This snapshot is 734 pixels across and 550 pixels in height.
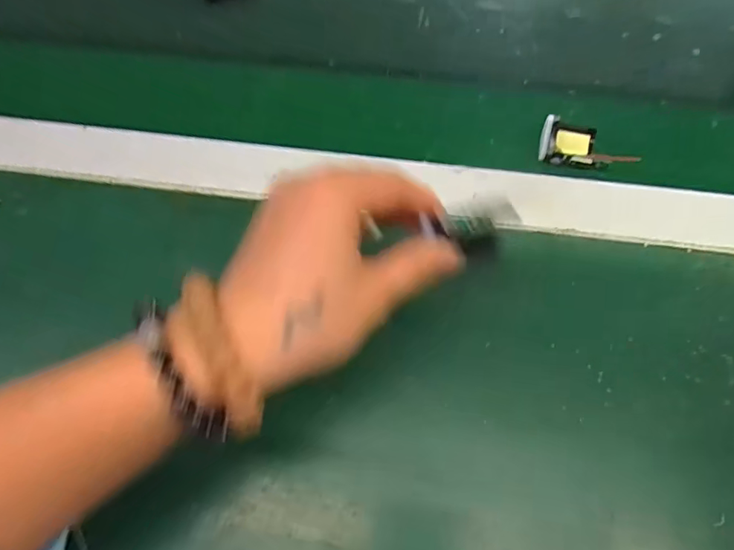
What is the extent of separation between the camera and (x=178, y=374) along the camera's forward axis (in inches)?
8.09

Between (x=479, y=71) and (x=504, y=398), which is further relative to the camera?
(x=479, y=71)

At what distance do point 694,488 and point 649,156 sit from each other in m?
0.247

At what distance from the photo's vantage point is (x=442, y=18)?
48.5 centimetres

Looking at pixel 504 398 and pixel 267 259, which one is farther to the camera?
pixel 504 398

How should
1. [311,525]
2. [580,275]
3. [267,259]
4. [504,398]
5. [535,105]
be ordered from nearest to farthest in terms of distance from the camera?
1. [267,259]
2. [311,525]
3. [504,398]
4. [580,275]
5. [535,105]

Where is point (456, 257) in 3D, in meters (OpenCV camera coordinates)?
(0.046, -0.009, 0.269)

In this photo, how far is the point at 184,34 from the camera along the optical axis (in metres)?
0.501

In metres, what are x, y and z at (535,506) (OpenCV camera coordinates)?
(0.093, 0.128, 0.284)

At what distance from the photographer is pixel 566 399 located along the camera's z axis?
31.0 centimetres

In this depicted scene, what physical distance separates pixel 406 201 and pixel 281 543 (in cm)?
19.4

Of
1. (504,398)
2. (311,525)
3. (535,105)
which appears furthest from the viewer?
(535,105)

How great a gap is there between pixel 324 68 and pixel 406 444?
32.9 cm

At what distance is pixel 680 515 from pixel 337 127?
0.354m

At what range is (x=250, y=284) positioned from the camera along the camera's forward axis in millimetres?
225

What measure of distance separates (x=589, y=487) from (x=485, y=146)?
25.9cm

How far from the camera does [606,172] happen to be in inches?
15.42

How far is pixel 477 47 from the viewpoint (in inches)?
18.43

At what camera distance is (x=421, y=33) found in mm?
476

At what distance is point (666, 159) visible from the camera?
401 millimetres

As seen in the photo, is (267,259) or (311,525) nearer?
(267,259)

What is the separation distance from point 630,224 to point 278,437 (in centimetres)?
29.1

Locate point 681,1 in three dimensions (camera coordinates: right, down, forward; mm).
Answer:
(305, -265, 493)
